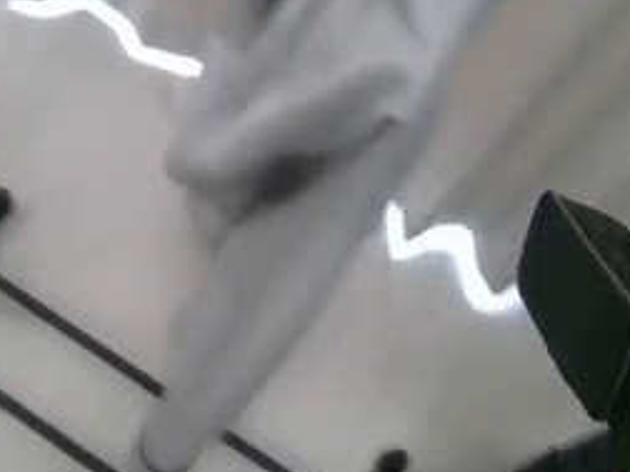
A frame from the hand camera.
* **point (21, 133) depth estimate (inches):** 49
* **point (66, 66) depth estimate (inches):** 53
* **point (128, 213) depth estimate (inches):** 49
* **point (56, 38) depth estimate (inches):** 54
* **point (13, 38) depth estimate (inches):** 53
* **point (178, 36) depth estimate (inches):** 54
